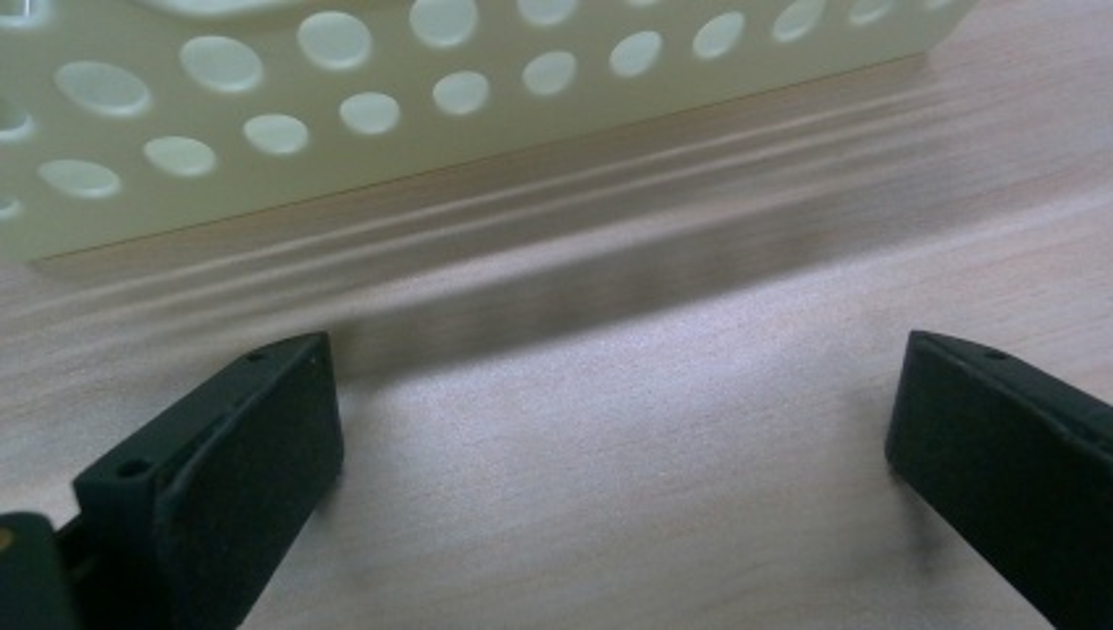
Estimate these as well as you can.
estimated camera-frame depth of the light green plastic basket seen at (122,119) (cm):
7.7
